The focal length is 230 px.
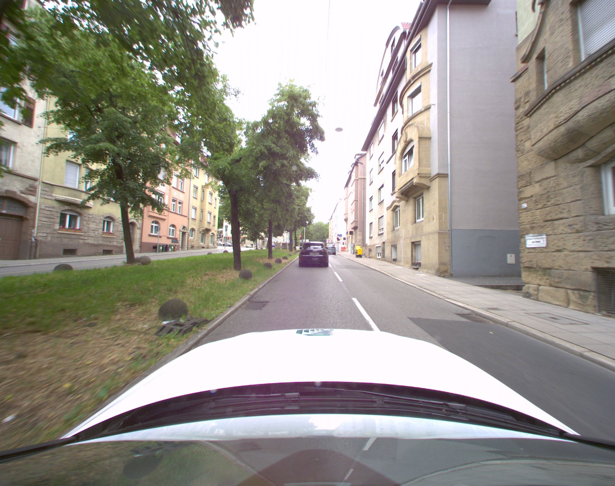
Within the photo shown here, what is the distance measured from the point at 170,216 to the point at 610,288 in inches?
1368

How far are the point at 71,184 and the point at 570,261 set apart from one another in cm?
2729

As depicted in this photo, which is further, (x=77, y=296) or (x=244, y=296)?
(x=244, y=296)

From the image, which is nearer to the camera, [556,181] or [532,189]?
[556,181]

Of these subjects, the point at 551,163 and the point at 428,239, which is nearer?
the point at 551,163

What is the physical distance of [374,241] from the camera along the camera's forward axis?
2572 cm

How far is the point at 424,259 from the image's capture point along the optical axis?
44.5 ft

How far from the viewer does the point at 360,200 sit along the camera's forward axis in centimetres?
3508

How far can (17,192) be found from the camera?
14111mm

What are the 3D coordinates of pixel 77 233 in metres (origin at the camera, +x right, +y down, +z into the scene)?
(-18.08, -0.60, 17.73)

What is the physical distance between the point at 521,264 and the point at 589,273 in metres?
1.73

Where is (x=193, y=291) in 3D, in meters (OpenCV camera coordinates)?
(-3.14, 1.29, 6.12)

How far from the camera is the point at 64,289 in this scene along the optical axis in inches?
200

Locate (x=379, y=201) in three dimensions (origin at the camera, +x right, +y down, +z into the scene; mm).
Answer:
(7127, -4130, 24080)

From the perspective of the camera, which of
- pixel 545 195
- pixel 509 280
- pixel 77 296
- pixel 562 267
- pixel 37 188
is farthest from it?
pixel 37 188

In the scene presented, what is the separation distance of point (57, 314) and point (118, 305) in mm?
763

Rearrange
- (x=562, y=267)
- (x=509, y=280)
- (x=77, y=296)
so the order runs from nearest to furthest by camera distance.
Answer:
(x=77, y=296) < (x=562, y=267) < (x=509, y=280)

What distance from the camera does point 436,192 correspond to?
493 inches

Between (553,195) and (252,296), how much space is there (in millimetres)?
8693

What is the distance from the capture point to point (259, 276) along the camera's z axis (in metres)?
9.45

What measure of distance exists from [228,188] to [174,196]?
2582 cm

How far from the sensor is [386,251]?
68.4 ft

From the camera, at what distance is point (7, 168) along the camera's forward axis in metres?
5.08
